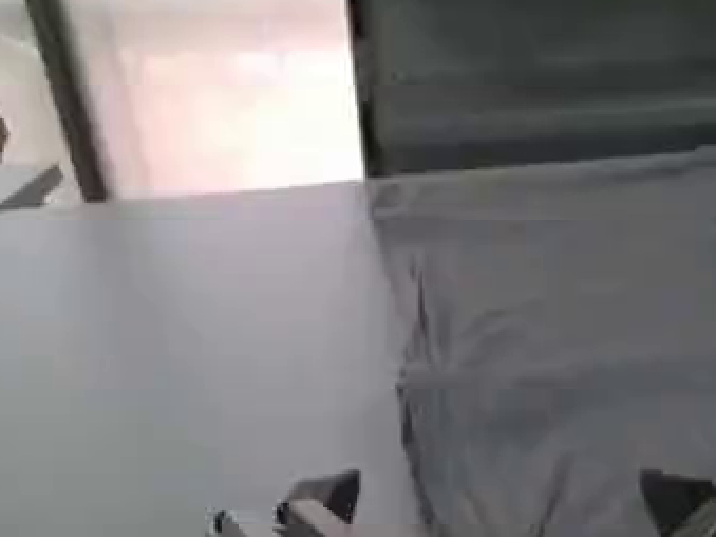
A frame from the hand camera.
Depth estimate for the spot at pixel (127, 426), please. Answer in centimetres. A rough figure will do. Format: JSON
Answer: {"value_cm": 34}
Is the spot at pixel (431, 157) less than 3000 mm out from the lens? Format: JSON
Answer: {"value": true}
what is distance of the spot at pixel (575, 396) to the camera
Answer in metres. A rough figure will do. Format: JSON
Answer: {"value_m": 0.31}
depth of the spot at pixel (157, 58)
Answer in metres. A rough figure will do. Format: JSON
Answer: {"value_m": 1.75}
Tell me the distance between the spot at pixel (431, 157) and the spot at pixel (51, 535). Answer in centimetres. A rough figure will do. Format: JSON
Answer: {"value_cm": 136}
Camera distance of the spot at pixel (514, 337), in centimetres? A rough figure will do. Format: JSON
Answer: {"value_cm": 37}
